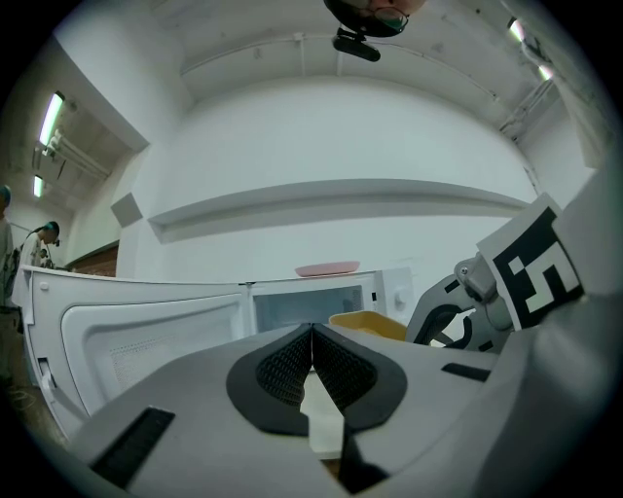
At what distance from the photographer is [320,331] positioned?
0.095m

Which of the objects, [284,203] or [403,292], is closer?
[403,292]

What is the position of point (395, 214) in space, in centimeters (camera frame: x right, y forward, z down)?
(52.4, 82.1, -21.5)

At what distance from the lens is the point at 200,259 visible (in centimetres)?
80.7

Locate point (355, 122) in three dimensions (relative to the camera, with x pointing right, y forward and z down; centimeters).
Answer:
(31.0, 80.0, -87.7)

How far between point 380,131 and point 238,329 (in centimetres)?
124.8

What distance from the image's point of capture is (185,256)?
81.5cm

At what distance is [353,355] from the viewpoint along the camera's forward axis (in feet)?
0.193

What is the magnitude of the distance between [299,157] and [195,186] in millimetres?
666

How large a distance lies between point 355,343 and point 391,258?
2.720 ft

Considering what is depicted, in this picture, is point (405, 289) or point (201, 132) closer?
point (405, 289)

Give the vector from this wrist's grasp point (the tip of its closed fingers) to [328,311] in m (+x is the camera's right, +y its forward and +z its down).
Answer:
(0.066, 0.474, 0.209)

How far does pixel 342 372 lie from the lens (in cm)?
6.4

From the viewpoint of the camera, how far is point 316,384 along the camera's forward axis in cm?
27.1

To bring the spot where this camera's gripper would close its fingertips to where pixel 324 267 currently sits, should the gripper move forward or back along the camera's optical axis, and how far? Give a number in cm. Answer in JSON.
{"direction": "forward", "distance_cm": 33.3}

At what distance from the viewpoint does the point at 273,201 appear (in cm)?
83.9

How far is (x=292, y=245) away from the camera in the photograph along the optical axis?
80.3 centimetres

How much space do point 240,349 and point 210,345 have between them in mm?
210

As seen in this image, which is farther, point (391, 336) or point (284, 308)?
point (284, 308)

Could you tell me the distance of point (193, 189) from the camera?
28.82 inches

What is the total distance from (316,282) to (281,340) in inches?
11.32

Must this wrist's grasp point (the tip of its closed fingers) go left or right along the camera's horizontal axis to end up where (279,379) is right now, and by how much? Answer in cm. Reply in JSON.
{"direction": "left", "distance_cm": 2.4}

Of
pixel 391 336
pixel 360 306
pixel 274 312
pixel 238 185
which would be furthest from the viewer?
pixel 238 185

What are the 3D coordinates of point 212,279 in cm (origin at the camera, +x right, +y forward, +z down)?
(-58.8, 77.9, 18.3)

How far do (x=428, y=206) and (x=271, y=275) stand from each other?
3.652 feet

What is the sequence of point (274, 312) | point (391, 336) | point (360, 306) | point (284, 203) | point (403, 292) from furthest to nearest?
point (284, 203), point (274, 312), point (360, 306), point (403, 292), point (391, 336)

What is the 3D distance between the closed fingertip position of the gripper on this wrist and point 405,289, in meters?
0.337
